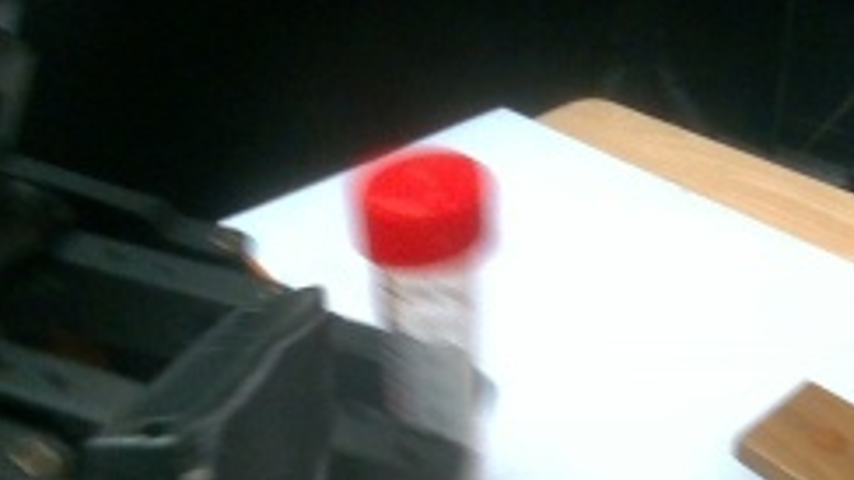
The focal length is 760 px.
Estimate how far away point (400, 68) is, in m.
1.28
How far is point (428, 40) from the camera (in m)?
1.31
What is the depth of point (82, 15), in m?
0.86
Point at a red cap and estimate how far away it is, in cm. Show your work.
Pixel: (421, 190)
Opposite edges: (358, 206), (484, 206)
Span in the image = 484 - 358 = 126 px
True span: about 1.8 cm
Depth = focal length * true span / span in the image = 760 * 1.8 / 126 = 10.9 cm
